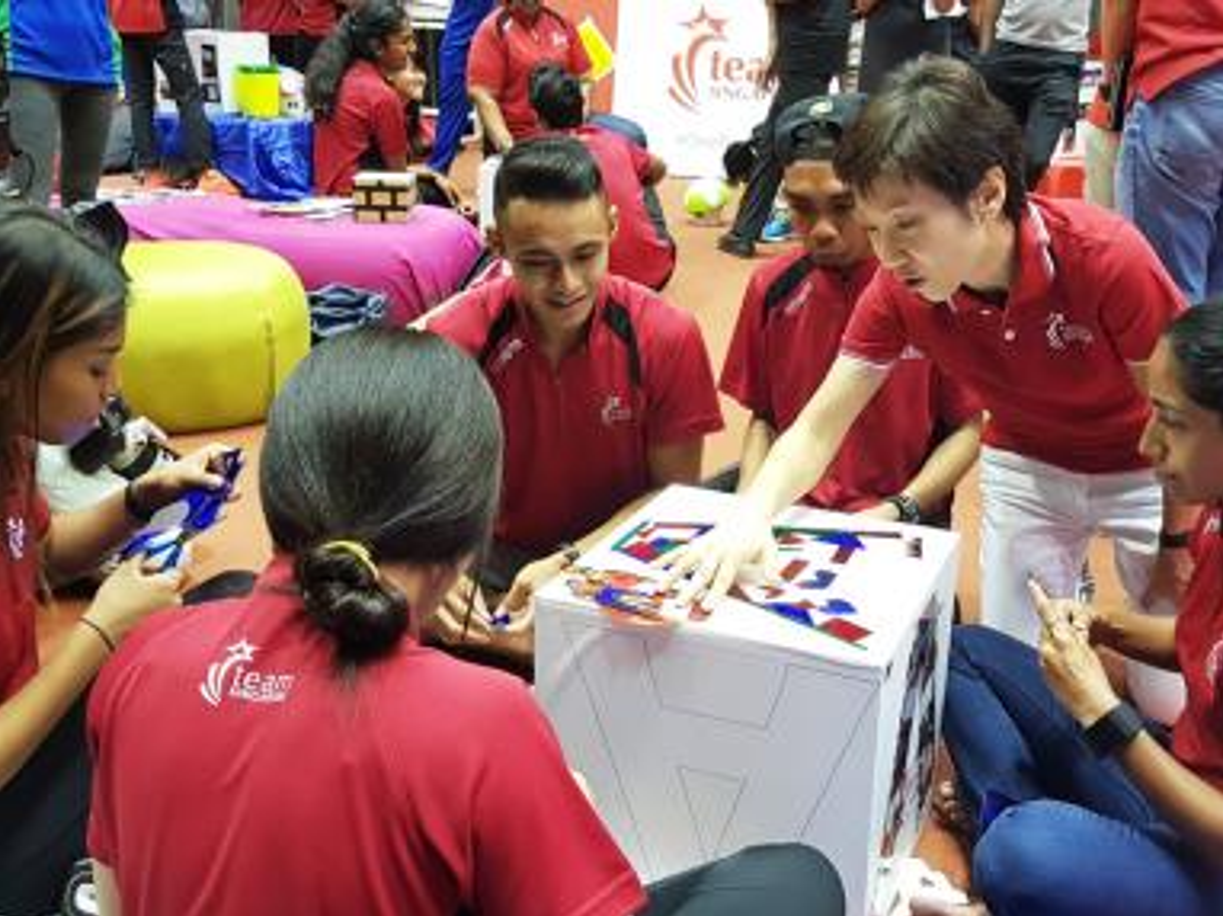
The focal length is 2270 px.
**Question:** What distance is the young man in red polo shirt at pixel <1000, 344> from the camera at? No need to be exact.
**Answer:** It's roughly 3.6 m from the lens.

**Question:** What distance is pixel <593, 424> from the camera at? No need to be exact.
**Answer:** It's roughly 3.8 m from the lens.

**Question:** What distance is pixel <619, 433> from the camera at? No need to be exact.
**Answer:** It's roughly 3.8 m from the lens.

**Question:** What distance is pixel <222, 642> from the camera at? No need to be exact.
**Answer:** It's roughly 2.6 m from the lens.

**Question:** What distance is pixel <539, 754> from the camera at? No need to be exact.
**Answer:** It's roughly 2.5 m from the lens.

